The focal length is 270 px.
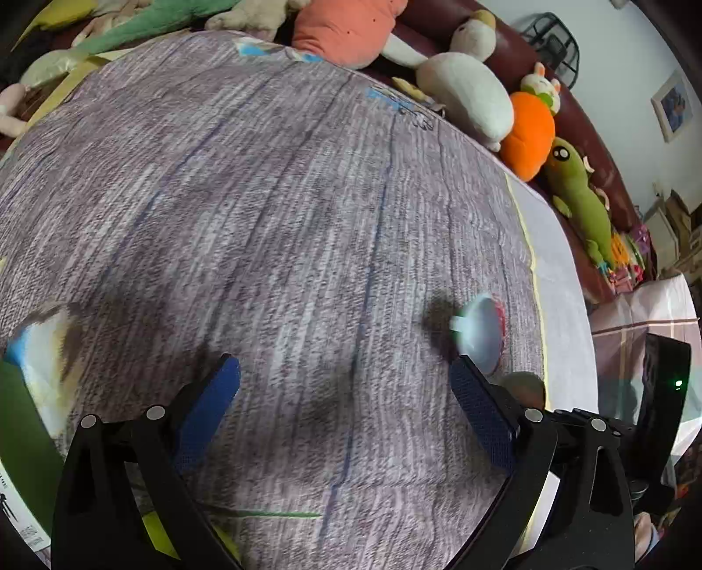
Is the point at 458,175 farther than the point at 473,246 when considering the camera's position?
Yes

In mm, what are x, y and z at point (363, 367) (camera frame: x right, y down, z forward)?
(11, 48, 154)

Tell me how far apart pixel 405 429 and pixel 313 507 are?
0.234 ft

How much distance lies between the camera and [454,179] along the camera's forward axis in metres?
0.30

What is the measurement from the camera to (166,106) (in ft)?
0.57

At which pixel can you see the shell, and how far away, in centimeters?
(481,329), 17.1 centimeters

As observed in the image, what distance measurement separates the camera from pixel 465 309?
171mm

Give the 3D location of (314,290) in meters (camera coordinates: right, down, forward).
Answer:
(-0.018, 0.004, 0.162)

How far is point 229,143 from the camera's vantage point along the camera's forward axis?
188mm

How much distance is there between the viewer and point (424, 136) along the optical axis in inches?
12.84

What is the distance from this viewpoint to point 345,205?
0.20 m

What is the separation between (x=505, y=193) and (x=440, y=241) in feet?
0.84

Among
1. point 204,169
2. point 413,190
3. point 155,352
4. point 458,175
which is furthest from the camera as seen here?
point 458,175

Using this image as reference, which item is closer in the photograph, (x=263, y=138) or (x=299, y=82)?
(x=263, y=138)

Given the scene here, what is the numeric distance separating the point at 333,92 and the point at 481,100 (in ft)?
1.20

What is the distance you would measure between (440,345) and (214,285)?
0.516ft

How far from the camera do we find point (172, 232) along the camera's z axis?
14.2 cm

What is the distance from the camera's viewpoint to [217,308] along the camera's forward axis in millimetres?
136
